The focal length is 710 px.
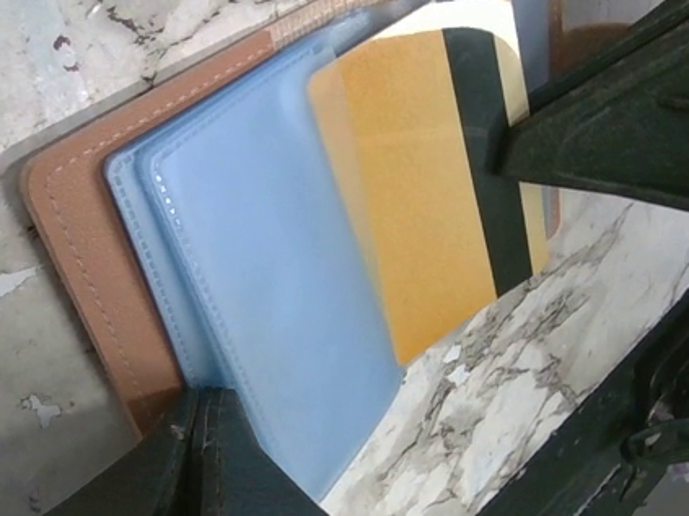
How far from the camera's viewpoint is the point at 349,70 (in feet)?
0.494

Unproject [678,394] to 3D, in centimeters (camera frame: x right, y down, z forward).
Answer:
(17.6, 7.4, 40.2)

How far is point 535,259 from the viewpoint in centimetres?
21.3

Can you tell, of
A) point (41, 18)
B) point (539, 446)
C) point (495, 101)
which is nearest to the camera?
point (41, 18)

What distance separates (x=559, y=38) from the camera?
0.220m

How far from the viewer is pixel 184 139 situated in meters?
0.121

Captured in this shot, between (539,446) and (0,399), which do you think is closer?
(0,399)

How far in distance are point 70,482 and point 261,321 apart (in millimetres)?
50

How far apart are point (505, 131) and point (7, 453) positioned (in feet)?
0.453

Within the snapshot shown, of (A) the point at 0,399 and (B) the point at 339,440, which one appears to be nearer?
(A) the point at 0,399

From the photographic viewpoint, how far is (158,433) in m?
0.107

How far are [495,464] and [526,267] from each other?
0.327 feet

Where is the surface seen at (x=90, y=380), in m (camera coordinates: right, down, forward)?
(-0.049, 0.023, 0.129)

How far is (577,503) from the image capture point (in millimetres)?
349

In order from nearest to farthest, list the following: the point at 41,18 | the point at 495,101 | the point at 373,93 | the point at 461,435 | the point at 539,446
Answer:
the point at 41,18 < the point at 373,93 < the point at 495,101 < the point at 461,435 < the point at 539,446

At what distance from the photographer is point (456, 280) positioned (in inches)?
7.52

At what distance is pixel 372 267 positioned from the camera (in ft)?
0.555

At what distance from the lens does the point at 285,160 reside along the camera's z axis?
0.461 ft

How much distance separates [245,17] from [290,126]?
0.073ft

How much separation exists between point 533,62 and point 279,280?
10.6cm

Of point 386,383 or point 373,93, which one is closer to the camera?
point 373,93

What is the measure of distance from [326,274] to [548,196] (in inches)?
3.95

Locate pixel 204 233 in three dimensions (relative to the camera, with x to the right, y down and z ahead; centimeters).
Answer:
(-2.6, -0.4, 12.8)
